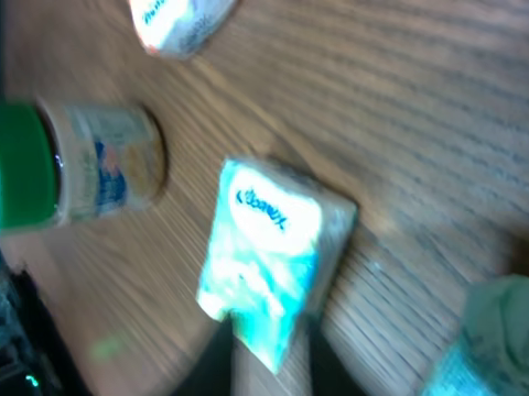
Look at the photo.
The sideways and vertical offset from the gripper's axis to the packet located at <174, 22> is 47 millimetres left and 76 millimetres up.
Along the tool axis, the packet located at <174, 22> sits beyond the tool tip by 101 millimetres.
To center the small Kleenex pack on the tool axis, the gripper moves 2 millimetres right and 10 millimetres up.
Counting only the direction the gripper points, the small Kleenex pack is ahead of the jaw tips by 42 millimetres.
